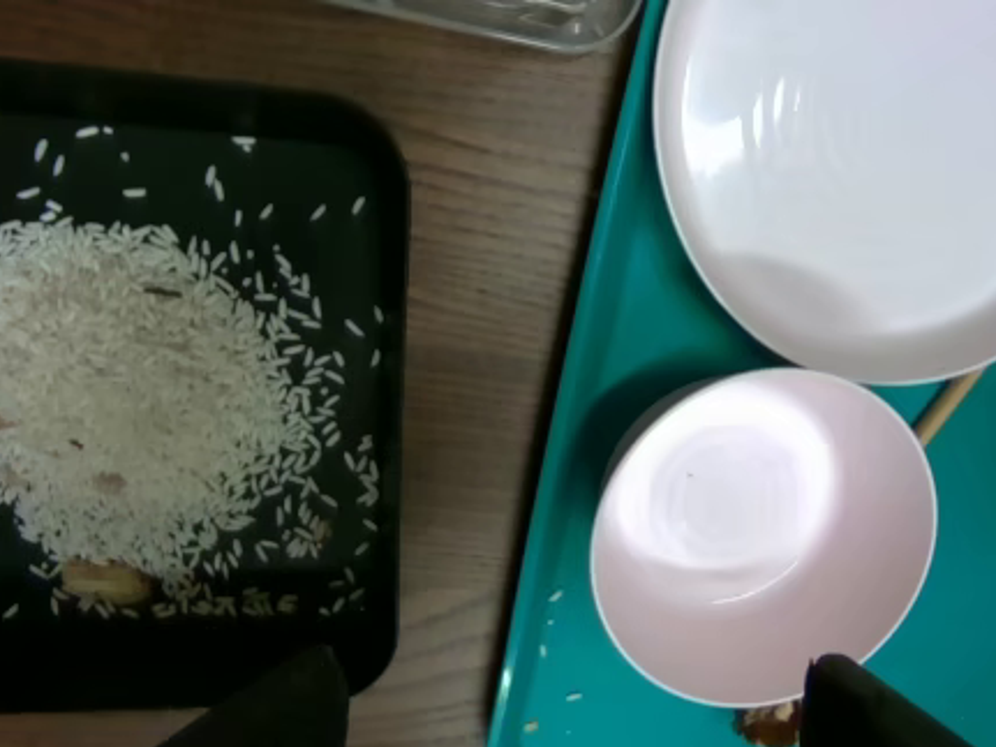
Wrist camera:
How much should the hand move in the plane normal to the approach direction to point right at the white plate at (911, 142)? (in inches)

4.7 in right, 1.7 in up

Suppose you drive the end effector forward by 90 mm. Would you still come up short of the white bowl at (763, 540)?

Yes

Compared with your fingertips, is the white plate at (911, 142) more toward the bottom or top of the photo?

Top

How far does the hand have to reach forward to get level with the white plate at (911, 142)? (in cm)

Approx. 21.0 cm

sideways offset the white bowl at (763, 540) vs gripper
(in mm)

73 mm right

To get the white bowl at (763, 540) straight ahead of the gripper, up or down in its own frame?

Down

